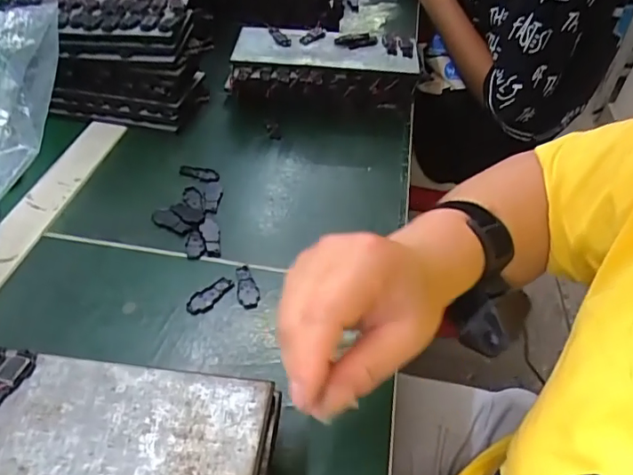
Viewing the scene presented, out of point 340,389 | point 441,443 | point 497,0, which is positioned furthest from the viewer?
point 497,0

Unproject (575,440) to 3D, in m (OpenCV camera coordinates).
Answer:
(0.127, 0.099, 0.252)

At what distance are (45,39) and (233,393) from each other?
1.257 feet

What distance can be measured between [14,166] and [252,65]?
9.75 inches

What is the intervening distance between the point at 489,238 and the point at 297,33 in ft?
1.178

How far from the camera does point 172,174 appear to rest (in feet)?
1.628

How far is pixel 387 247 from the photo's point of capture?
24.3cm

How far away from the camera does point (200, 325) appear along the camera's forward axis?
36.4 cm

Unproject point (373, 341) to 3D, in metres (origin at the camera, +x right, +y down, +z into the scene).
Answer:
(0.026, 0.047, 0.232)

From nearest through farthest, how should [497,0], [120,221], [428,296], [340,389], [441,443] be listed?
[340,389] < [428,296] < [120,221] < [441,443] < [497,0]

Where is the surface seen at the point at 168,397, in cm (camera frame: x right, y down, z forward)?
(-7.9, 8.5, 27.2)

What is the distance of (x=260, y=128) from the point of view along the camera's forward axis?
1.775 ft

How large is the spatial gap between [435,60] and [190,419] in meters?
0.765

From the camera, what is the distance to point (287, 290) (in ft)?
0.838

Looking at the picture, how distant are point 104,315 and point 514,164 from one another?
324 millimetres

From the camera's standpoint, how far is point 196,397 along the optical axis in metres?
0.273

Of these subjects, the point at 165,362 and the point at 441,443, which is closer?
the point at 165,362

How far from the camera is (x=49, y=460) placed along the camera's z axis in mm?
248

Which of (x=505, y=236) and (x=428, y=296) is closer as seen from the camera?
(x=428, y=296)

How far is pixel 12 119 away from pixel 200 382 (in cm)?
33.2

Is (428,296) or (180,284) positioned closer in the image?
(428,296)

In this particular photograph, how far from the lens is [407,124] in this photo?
56.7cm

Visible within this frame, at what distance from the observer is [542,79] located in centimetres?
73.4
